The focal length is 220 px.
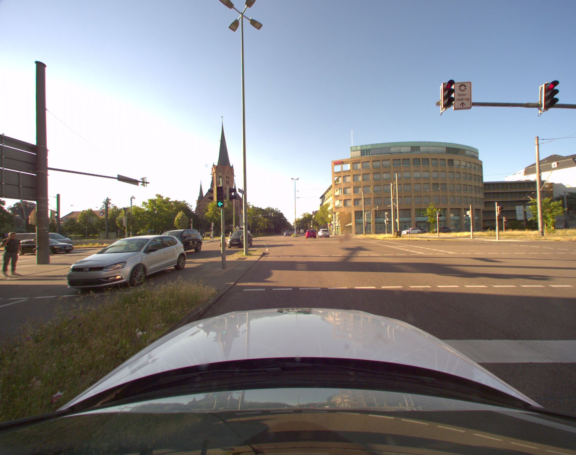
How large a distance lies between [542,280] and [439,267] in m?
2.51

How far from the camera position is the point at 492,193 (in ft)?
245

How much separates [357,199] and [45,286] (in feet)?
206

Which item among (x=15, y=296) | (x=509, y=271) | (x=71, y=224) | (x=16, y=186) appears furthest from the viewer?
(x=71, y=224)

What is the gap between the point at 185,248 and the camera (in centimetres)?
928

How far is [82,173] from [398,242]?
25.1 meters

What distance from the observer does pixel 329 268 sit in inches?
312

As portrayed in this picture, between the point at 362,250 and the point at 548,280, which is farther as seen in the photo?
the point at 362,250

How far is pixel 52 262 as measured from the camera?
43.6 ft

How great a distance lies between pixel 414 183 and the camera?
6024 centimetres

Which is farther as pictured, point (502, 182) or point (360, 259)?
point (502, 182)

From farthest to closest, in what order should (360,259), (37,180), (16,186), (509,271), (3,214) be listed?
(3,214) → (37,180) → (16,186) → (360,259) → (509,271)

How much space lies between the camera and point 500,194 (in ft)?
244

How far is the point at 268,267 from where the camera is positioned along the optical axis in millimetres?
8540

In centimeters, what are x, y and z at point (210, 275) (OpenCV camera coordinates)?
(-270, 161, 709)

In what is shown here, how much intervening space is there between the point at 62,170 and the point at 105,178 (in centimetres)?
291

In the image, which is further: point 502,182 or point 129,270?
point 502,182

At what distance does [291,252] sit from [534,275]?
1016 centimetres

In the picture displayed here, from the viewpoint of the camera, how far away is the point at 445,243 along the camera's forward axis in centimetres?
1751

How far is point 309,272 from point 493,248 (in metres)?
13.9

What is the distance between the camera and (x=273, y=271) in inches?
303

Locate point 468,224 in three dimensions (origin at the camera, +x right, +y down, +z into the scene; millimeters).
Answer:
(52716, -364, 64501)

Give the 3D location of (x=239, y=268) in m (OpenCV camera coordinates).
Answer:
(-2.03, 1.61, 8.38)
